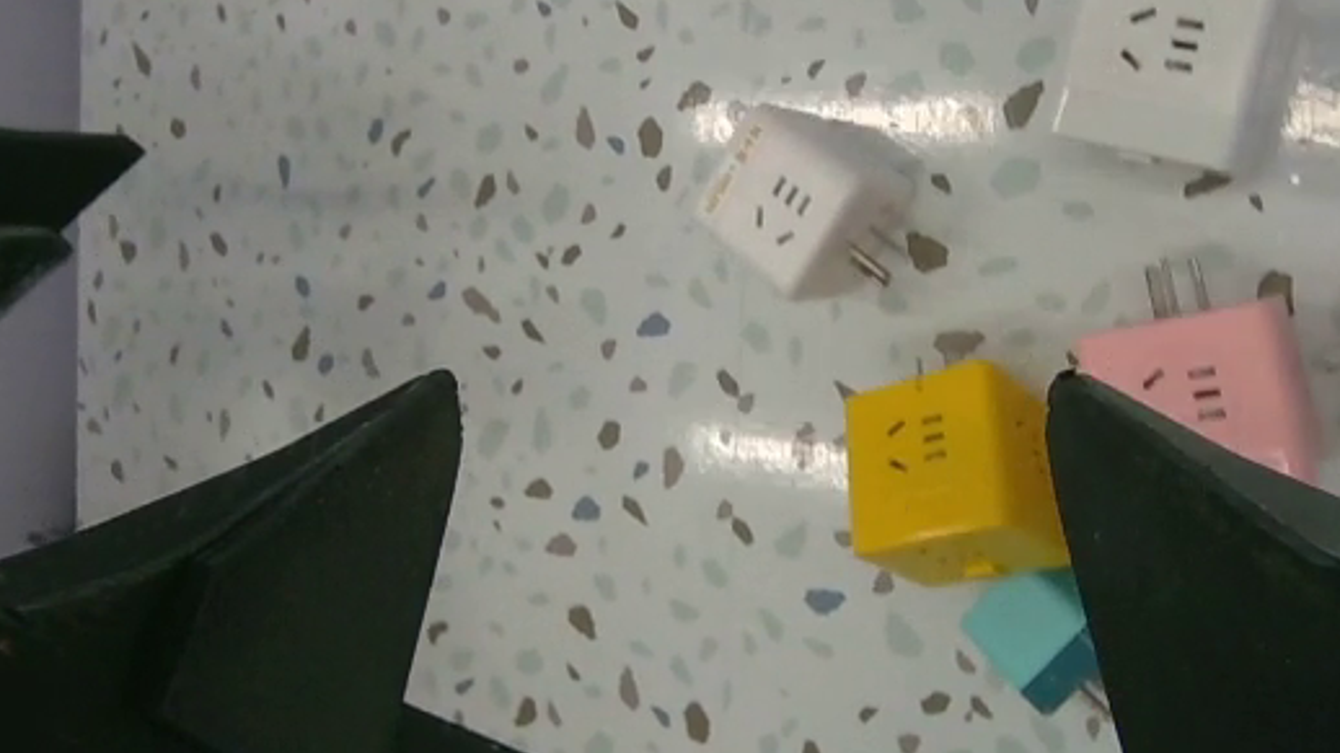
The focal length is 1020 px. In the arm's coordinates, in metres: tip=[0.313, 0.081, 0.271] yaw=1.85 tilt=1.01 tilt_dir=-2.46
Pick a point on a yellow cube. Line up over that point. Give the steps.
Yellow cube: pixel (950, 464)
Spot straight below the gripper: (1093, 340)
Offset right in the image ≈ -0.044 m
Offset up in the image ≈ -0.041 m
Image right, in the arm's axes = (cos(yaw), sin(yaw)) = (cos(1.85), sin(1.85)) = (-0.276, 0.961)
Image up, in the arm's axes = (-sin(yaw), cos(yaw)) = (-0.961, -0.276)
Move = offset right · image right + offset up · image up = -0.044 · (-0.276, 0.961) + (-0.041) · (-0.961, -0.276) = (0.052, -0.031) m
New position = tip + move = (0.313, 0.081) + (0.052, -0.031) = (0.365, 0.050) m
Distance to move = √(0.052² + (-0.031)²) = 0.061 m
Lined up before moving (within 0.02 m)? 0.061 ≥ 0.02, so no
